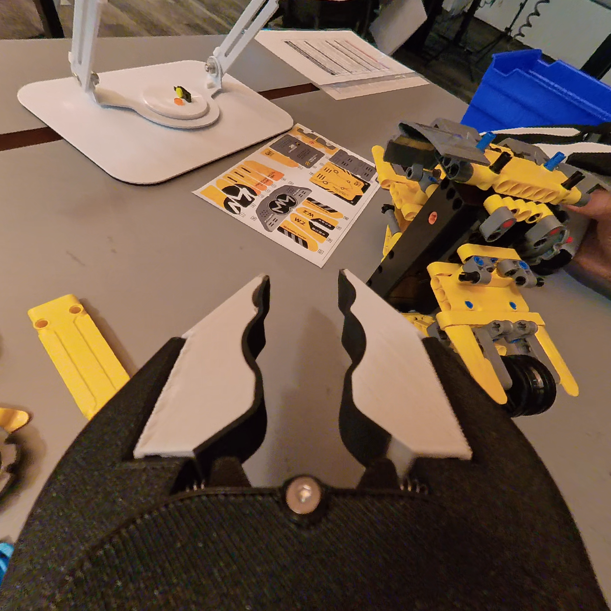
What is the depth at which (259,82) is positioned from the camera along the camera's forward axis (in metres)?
0.400

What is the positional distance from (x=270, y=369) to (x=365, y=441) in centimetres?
12.3

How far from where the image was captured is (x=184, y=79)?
34.6cm

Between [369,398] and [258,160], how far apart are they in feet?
0.964

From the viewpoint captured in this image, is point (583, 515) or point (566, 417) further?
point (566, 417)

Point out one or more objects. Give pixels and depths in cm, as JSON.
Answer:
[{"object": "white book stand", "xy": [153, 125], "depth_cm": 28.8}, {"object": "yellow flat panel", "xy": [77, 355], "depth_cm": 15.8}, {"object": "grey table", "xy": [69, 214], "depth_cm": 21.4}, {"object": "sticker sheet", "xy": [291, 198], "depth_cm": 28.4}, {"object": "blue bin", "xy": [552, 95], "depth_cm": 34.1}]

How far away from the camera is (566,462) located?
201 mm

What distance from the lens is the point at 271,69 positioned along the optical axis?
1.419ft

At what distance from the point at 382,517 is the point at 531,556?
24 mm

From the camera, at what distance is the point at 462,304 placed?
0.505ft

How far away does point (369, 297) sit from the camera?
11.4 cm

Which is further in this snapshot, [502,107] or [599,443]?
[502,107]

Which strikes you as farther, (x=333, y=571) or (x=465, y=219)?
(x=465, y=219)

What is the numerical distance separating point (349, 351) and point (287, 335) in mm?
97

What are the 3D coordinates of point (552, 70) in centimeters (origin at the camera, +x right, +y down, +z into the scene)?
(39.3, -37.3, 47.0)

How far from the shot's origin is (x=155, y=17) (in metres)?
2.195

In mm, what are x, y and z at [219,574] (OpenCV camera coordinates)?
(-12, 39, 43)

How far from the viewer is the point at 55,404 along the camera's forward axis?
0.493 feet
